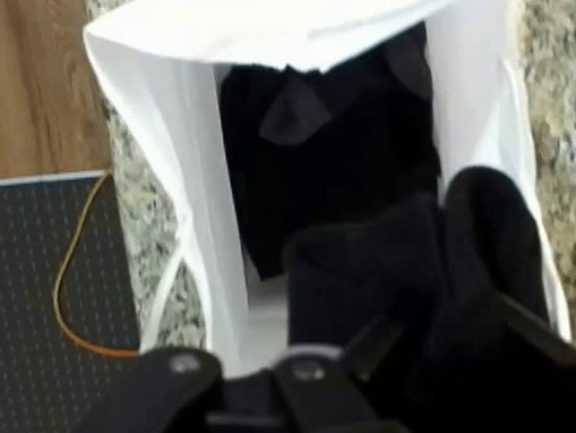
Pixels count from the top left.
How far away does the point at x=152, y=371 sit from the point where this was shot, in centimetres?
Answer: approximately 12.1 cm
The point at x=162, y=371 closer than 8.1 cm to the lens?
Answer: no
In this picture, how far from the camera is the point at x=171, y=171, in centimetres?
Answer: approximately 30.1 cm
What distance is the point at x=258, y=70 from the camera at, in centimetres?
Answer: approximately 58.5 cm
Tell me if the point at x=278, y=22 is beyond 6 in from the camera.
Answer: yes
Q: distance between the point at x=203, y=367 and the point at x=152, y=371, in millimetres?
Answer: approximately 7 mm
